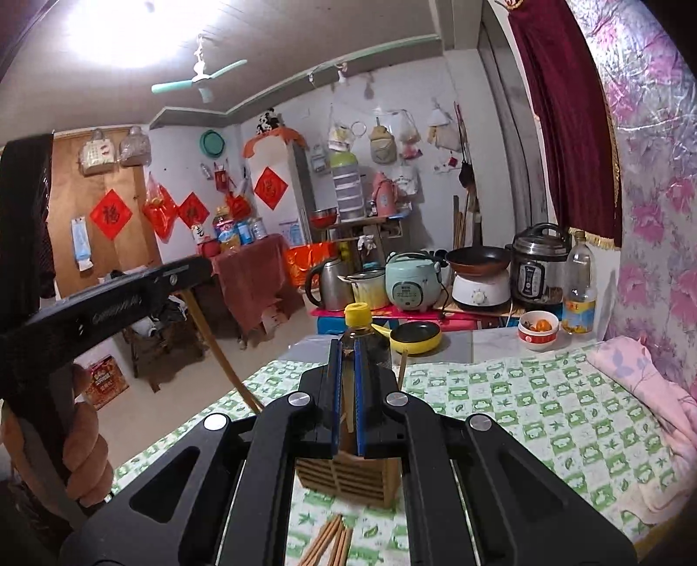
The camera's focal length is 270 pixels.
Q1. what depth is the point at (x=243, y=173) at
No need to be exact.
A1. Around 290 cm.

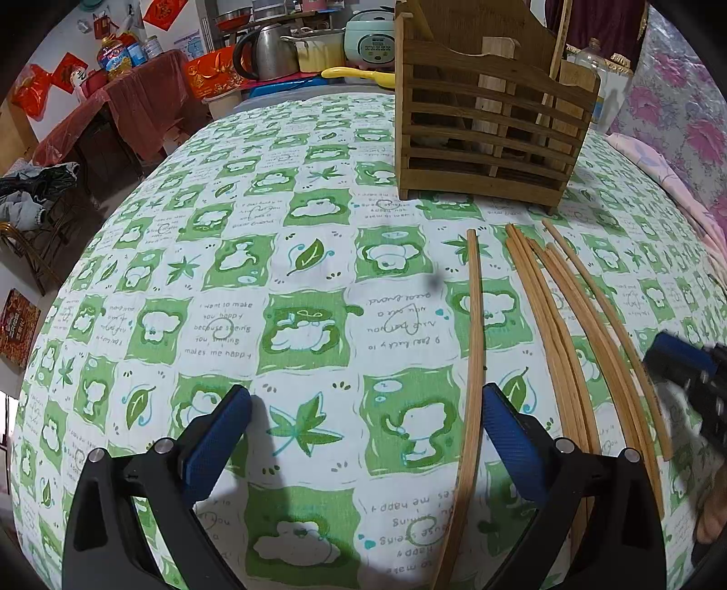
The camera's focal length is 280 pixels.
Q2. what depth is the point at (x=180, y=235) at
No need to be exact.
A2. Around 18 cm.

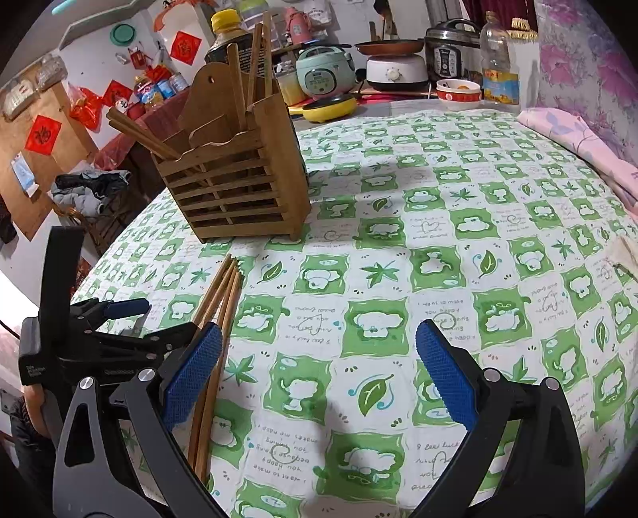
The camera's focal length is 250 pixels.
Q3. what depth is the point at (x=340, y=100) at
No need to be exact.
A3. Around 59 cm.

